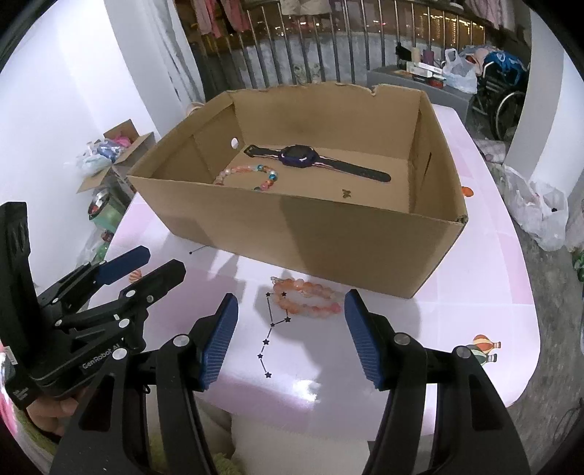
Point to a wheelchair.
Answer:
(504, 99)

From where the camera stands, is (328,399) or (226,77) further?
(226,77)

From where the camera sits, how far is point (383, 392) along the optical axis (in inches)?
5.50

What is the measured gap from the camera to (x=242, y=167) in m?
0.323

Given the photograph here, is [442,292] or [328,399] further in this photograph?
[442,292]

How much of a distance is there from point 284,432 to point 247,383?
0.185 ft

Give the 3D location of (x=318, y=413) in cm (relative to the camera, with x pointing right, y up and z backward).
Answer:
(2.4, -13.9, -14.1)

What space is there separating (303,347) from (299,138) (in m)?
0.293

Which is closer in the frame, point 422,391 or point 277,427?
point 422,391

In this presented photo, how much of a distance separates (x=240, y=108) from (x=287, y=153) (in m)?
0.118

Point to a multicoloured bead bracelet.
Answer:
(252, 175)

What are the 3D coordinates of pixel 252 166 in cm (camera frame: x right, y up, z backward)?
(-5.4, 11.1, -31.8)

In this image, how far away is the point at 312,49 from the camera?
1526mm

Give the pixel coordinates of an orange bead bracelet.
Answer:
(307, 300)

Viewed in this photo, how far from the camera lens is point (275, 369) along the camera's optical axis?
16.9cm

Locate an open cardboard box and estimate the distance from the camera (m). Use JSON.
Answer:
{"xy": [329, 234], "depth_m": 0.139}

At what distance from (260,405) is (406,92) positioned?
1.206ft

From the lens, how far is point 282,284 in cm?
21.3

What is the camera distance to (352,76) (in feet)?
5.477

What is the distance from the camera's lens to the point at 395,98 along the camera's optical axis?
21.6cm

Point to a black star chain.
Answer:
(272, 329)

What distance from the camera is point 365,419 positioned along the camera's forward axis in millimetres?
130

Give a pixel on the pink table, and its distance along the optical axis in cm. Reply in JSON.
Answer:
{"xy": [438, 329], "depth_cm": 15.6}
